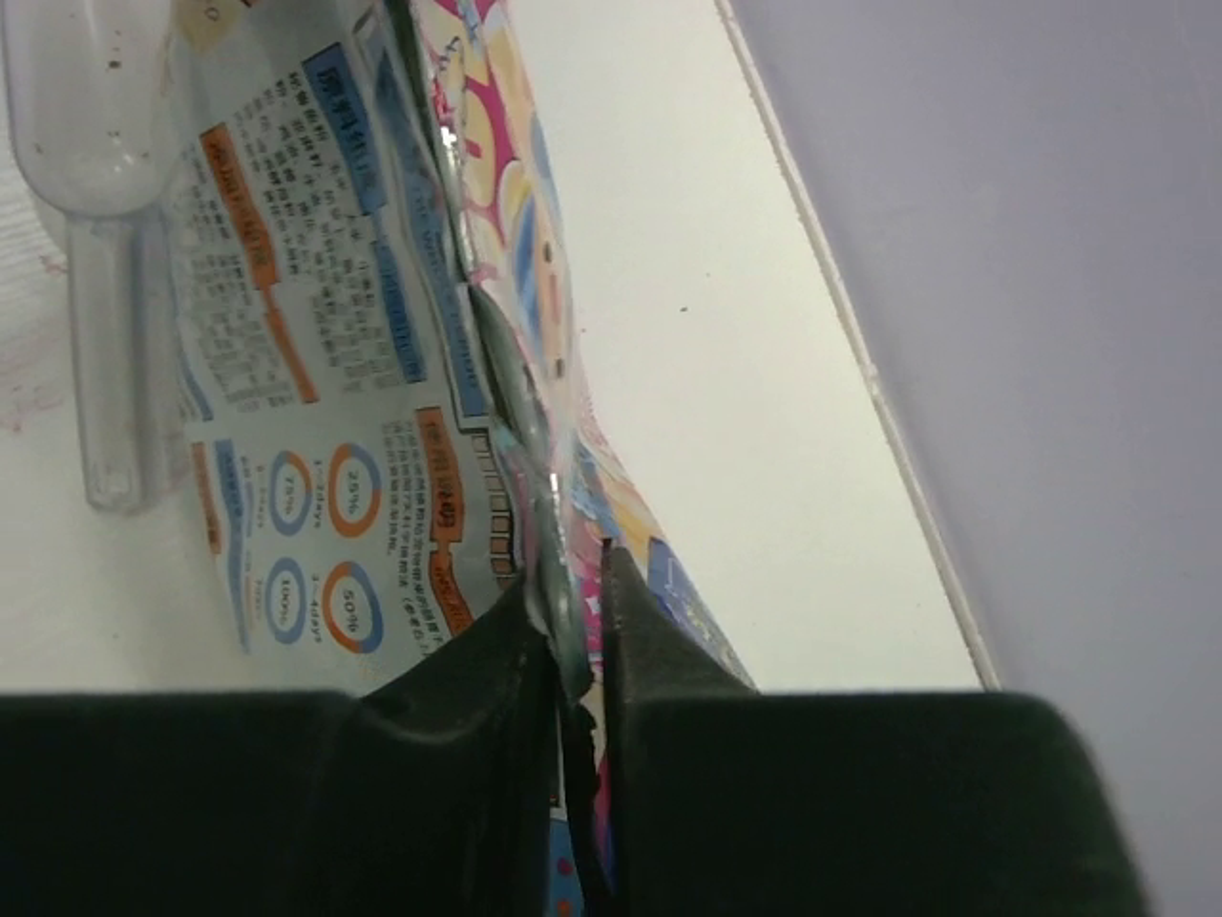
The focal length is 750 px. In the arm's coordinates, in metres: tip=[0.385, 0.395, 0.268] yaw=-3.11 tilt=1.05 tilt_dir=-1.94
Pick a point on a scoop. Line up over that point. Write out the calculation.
Scoop: at (83, 77)
Where the gripper would land: (312, 532)
Error right in the picture ≈ -0.094 m
Error up in the picture ≈ 0.192 m
Picture right, in the arm's axes = (cos(yaw), sin(yaw)) = (cos(-3.11), sin(-3.11)) = (-1.000, -0.032)
Picture up, in the arm's axes = (-sin(yaw), cos(yaw)) = (0.032, -1.000)
Move = error right × picture right + error up × picture up = -0.094 × (-1.000, -0.032) + 0.192 × (0.032, -1.000) = (0.100, -0.189) m
Goal = tip + move = (0.385, 0.395) + (0.100, -0.189) = (0.485, 0.206) m
Distance to move = √(0.100² + (-0.189)²) = 0.214 m
Lined up before the move (within 0.02 m)? 0.214 ≥ 0.02, so no
